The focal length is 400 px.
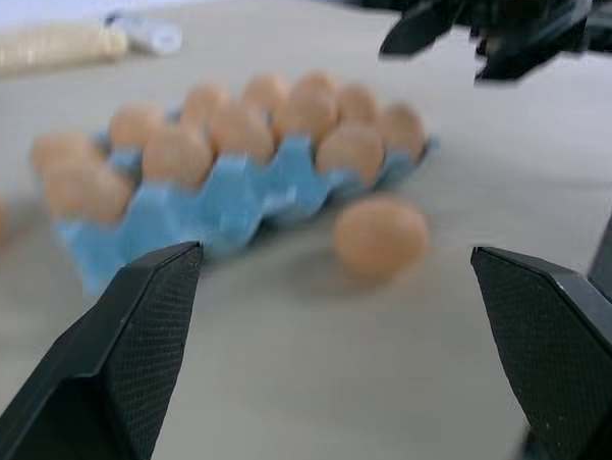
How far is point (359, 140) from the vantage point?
0.876ft

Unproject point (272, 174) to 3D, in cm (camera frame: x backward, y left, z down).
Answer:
(-25.1, 2.1, -3.4)

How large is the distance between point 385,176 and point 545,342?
216mm

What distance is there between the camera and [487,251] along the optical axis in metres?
0.10

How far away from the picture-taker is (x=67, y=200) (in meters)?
0.20

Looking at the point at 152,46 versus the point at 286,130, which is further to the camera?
the point at 152,46

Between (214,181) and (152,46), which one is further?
(152,46)

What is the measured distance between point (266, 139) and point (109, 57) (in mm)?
395

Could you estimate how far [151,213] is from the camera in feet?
0.69

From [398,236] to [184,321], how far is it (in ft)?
0.42

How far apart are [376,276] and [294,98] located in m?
0.15

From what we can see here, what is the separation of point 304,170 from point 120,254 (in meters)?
0.12

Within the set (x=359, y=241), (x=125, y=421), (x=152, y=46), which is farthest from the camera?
(x=152, y=46)

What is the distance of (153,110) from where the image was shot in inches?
10.59

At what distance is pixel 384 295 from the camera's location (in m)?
0.21

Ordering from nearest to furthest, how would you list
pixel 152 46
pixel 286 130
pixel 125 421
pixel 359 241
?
pixel 125 421
pixel 359 241
pixel 286 130
pixel 152 46

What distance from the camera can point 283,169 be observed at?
252mm

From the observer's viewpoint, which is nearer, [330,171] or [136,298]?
[136,298]

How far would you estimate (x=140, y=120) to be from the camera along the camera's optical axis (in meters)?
0.26

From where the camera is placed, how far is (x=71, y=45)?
0.51m

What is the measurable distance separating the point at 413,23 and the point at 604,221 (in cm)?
18.4

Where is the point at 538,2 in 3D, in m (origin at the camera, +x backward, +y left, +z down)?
(-0.240, -0.141, -0.138)

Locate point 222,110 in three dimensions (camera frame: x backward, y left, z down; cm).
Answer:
(-26.0, 5.4, -7.7)
